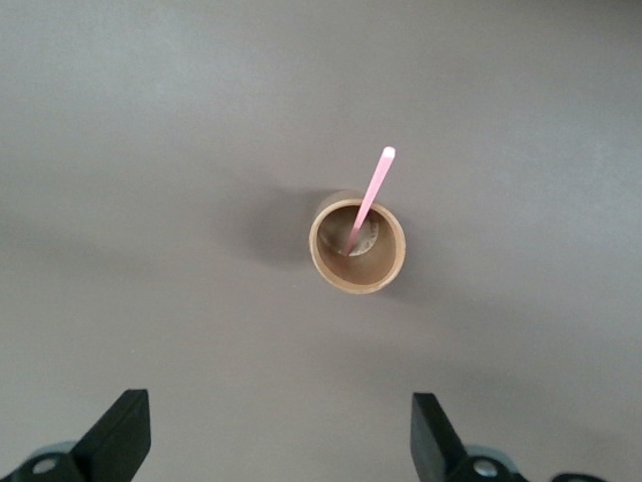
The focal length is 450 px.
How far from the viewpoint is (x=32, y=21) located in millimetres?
463

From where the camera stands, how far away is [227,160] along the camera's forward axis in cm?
49.0

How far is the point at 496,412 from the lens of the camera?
1.787 ft

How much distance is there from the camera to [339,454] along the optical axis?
55.7 cm

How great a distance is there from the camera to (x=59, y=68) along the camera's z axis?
1.550ft

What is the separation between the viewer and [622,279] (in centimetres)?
51.2

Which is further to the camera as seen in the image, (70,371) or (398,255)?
(70,371)

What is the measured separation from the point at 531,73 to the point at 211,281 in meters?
0.418

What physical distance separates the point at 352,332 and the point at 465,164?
0.230 metres

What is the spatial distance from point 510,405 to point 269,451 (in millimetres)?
302

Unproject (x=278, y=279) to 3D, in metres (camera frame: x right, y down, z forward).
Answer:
(-0.049, 0.044, 0.515)

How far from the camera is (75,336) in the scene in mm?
530

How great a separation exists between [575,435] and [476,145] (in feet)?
1.240

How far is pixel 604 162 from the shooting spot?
1.598 feet

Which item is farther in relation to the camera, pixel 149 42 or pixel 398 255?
pixel 149 42

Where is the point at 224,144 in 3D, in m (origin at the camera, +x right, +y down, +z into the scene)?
(-0.106, -0.105, 0.486)

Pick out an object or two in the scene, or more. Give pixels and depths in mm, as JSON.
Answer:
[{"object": "chopstick", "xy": [369, 197], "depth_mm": 346}]

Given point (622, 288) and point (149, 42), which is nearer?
point (149, 42)
